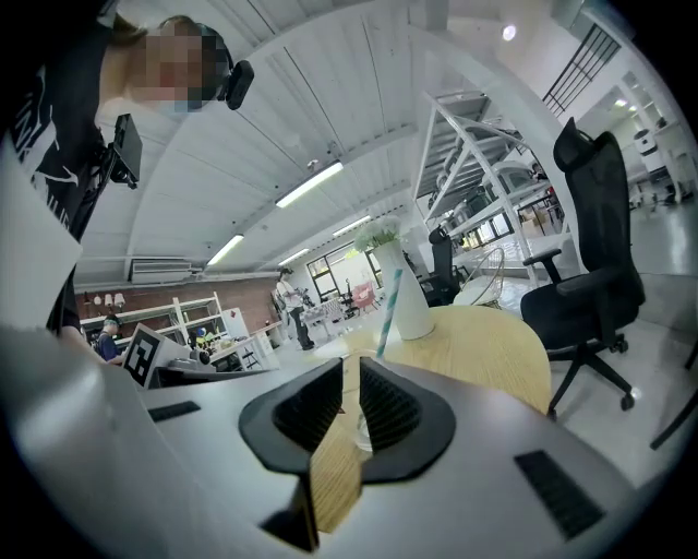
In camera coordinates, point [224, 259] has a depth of 3.844 m.
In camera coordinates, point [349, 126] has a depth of 1.835 m.
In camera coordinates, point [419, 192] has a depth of 2.394 m.
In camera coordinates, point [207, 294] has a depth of 3.682 m.
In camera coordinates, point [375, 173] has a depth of 3.208 m.
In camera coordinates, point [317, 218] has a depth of 4.226 m.
